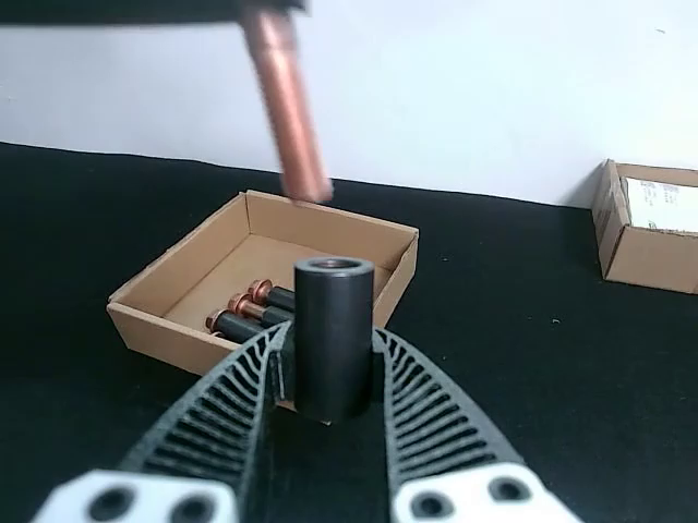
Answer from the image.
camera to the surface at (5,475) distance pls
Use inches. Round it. About 10 inches.
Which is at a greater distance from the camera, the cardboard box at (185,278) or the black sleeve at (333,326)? The cardboard box.
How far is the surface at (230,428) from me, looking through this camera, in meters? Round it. About 0.09 meters.
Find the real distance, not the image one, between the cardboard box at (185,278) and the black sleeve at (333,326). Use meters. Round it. About 0.28 meters.
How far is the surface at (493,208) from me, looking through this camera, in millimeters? About 494 millimeters.
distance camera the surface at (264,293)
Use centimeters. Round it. About 35 centimeters.
